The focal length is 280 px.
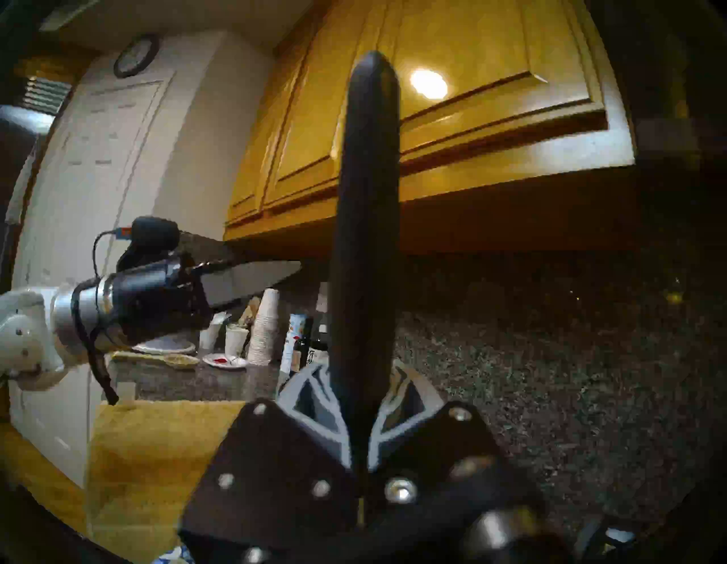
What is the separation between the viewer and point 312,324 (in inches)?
37.95

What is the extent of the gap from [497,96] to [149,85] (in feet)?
5.21

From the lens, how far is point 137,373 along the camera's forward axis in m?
0.70

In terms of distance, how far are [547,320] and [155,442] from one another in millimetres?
725

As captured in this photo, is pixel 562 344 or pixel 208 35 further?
pixel 208 35

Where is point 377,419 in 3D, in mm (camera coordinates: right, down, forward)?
(6, 40, 78)

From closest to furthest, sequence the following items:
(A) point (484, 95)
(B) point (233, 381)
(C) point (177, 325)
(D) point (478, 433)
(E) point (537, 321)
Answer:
(D) point (478, 433), (C) point (177, 325), (A) point (484, 95), (E) point (537, 321), (B) point (233, 381)

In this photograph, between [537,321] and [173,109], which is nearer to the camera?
[537,321]

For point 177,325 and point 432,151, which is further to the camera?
point 432,151

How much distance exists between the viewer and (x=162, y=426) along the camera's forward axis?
457mm

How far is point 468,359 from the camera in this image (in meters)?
0.58

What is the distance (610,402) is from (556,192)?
0.36 meters

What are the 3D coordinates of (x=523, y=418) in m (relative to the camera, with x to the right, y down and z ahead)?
(0.311, 0.262, 0.475)

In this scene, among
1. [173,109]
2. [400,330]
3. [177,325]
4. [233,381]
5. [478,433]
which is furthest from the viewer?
[173,109]

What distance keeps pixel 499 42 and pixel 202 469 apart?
2.426ft

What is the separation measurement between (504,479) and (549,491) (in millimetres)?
577

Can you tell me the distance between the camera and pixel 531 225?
1.377ft

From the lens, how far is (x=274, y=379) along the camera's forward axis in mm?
942

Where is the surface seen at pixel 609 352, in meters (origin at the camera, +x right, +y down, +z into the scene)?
(0.417, 0.121, 0.394)

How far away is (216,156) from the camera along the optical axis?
3.822 ft

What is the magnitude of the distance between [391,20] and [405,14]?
45 mm

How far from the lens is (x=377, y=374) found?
0.08 m

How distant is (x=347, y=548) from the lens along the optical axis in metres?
0.04
